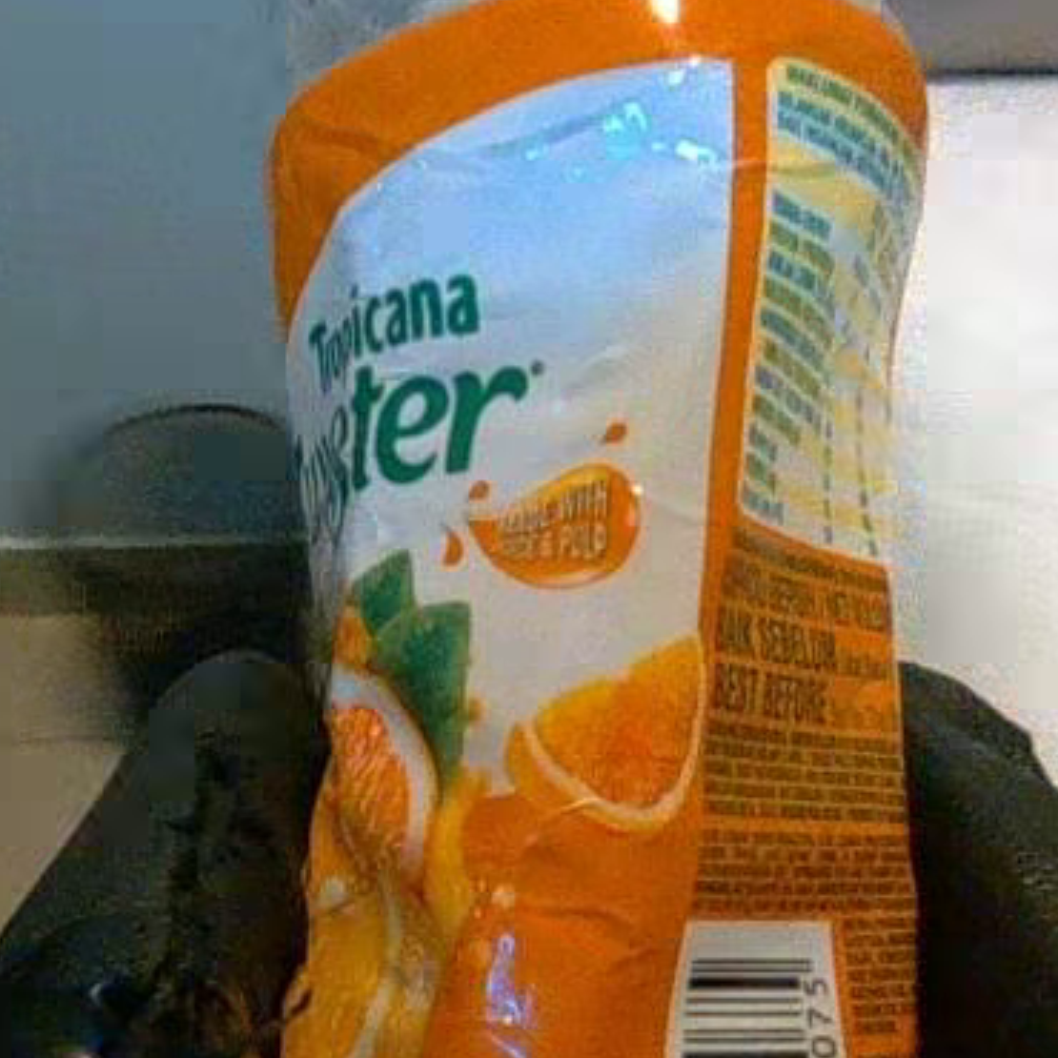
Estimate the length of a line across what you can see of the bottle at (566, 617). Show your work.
Actual size ≈ 3.8 cm
Opposite edges: (315, 617), (890, 617)
Size in pixels = 890 - 315 = 575 px
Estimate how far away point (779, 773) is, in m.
0.069
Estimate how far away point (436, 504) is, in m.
0.071
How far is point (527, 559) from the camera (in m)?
0.068
